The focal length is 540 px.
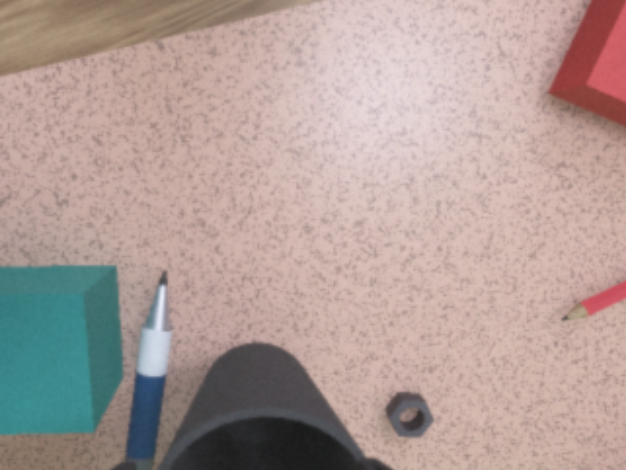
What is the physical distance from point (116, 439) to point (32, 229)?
0.111 m

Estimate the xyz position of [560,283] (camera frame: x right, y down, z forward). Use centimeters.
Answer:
(11.8, 2.4, 27.5)

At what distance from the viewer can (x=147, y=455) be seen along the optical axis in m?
0.246

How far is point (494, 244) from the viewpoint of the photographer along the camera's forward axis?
26.8 centimetres

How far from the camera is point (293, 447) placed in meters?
0.250

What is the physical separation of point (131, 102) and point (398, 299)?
6.01 inches

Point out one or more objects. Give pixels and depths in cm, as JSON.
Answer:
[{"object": "marker", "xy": [149, 383], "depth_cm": 24.0}, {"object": "cube", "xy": [30, 350], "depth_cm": 19.1}, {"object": "nut", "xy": [414, 424], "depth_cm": 27.0}]

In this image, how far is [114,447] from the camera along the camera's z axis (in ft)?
0.844

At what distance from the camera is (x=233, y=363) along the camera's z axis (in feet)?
0.739

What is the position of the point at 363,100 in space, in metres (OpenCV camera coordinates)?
(0.021, -0.059, 0.251)

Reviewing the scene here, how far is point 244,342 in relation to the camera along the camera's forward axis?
0.259 metres

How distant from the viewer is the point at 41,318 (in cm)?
19.0

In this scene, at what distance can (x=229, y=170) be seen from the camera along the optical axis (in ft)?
0.810
